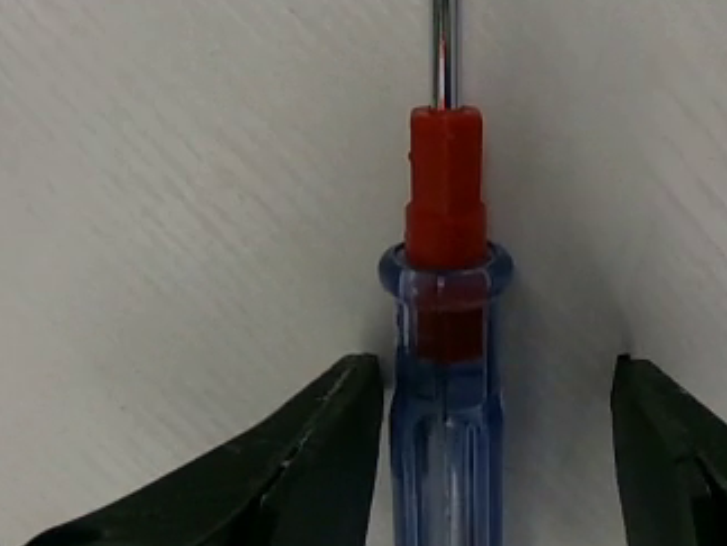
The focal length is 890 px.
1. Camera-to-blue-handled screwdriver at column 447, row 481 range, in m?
From where the picture was taken, the blue-handled screwdriver at column 447, row 481 is about 0.140 meters away.
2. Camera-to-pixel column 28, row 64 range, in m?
From where the picture was taken, pixel column 28, row 64 is about 0.143 meters away.
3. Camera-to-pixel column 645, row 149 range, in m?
From where the picture was taken, pixel column 645, row 149 is about 0.132 meters away.
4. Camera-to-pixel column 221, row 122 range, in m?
From where the picture was taken, pixel column 221, row 122 is about 0.141 meters away.
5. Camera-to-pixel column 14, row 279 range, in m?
From where the picture was taken, pixel column 14, row 279 is about 0.156 meters away.
